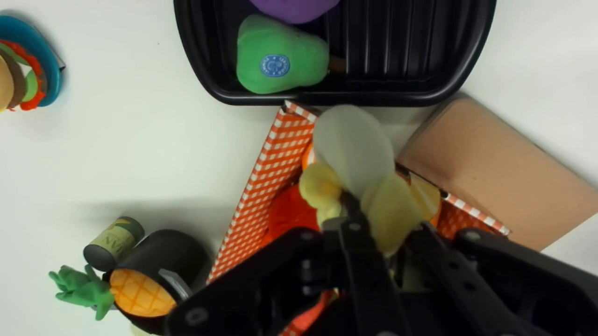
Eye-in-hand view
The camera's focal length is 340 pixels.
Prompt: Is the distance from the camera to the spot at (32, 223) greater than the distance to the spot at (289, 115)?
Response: yes

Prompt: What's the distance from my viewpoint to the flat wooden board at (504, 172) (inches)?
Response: approx. 12.5 inches

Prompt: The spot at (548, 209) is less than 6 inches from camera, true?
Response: no

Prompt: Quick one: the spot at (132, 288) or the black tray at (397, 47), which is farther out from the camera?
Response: the spot at (132, 288)

